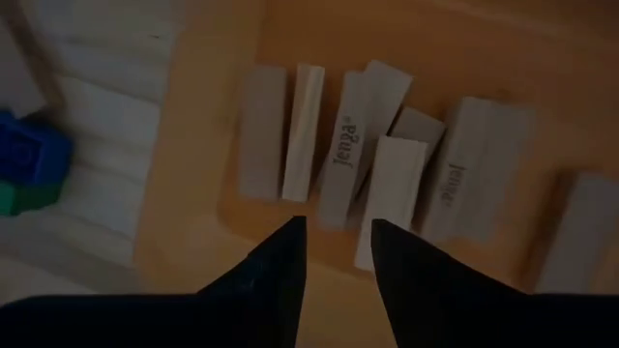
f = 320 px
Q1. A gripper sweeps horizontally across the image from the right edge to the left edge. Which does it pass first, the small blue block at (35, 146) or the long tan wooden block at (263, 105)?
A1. The long tan wooden block

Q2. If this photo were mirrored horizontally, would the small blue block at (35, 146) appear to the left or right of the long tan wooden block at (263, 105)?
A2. Right

